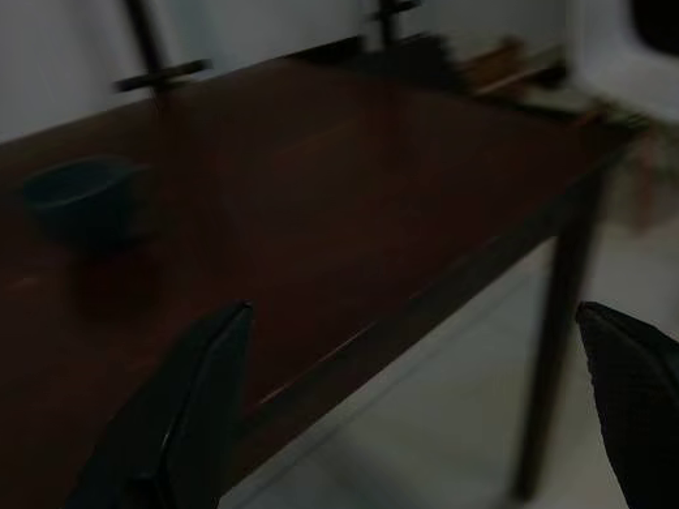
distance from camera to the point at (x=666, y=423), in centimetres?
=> ~7.7cm
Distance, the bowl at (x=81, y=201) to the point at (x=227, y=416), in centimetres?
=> ~36.5cm
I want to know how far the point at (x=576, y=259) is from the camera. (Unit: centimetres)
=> ~58.8cm
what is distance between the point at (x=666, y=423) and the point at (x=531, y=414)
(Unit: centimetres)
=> ~73.7cm
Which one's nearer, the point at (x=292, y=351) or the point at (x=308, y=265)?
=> the point at (x=292, y=351)
